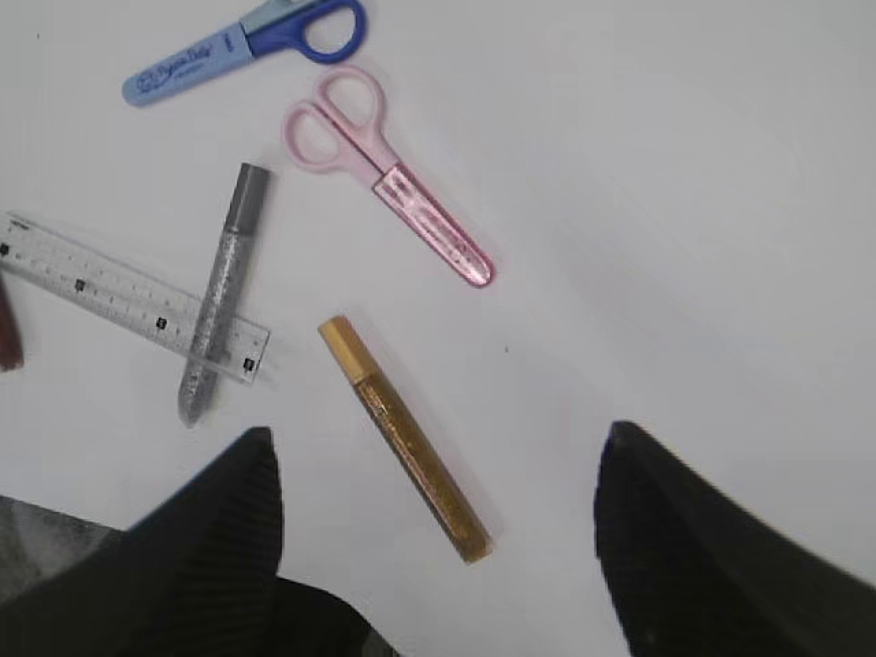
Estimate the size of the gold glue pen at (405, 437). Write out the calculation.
Real span ≈ 12.7 cm
Endpoints: (329, 319), (482, 556)
Apparent span = √((482 − 329)² + (556 − 319)²) = 282 px
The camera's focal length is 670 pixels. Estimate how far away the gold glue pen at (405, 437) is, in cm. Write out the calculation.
Depth = focal length × real span ÷ apparent span = 670 × 12.7 ÷ 282 = 30.2 cm
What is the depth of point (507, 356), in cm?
30.8
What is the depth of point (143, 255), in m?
0.335
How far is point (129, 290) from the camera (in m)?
0.330
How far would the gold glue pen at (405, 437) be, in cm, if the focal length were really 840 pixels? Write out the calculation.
Depth = focal length × real span ÷ apparent span = 840 × 12.7 ÷ 282 = 37.8 cm
